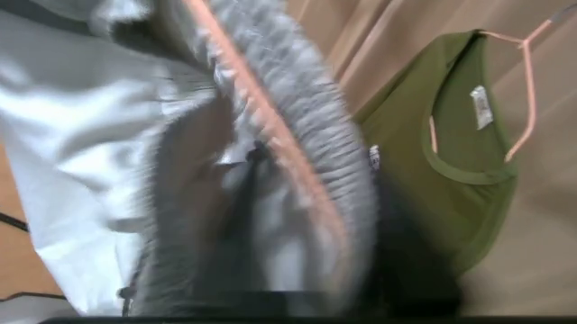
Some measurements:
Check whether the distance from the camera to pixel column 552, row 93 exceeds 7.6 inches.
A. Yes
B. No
A.
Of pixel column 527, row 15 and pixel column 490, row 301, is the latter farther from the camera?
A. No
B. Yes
B.
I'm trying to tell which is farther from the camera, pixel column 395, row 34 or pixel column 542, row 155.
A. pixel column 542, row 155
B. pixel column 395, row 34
B.
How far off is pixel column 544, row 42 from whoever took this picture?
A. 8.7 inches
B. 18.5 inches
B.
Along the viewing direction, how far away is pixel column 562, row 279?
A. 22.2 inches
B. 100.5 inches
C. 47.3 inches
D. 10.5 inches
A.
